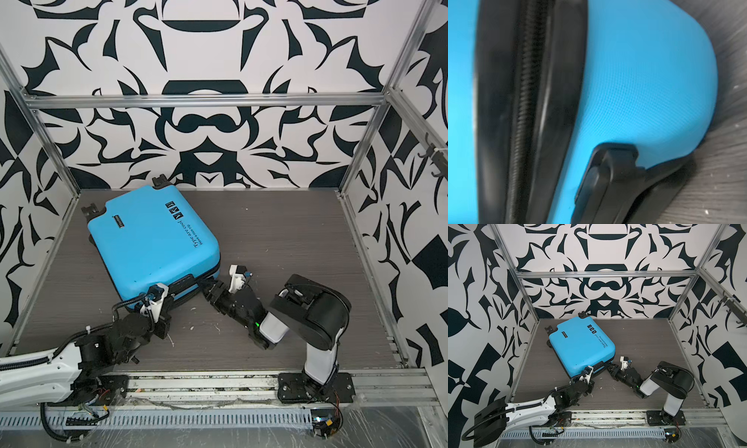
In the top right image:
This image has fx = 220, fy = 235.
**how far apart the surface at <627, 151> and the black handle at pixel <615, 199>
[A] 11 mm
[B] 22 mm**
B

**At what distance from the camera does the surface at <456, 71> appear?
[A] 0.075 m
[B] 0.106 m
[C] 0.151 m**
A

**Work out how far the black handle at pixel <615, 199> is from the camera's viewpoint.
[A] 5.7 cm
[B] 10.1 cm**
B

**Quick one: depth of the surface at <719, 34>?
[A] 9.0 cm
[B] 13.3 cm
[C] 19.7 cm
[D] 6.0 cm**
B

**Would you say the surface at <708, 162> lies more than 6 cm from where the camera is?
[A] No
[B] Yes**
B

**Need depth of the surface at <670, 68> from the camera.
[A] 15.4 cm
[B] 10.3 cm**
B

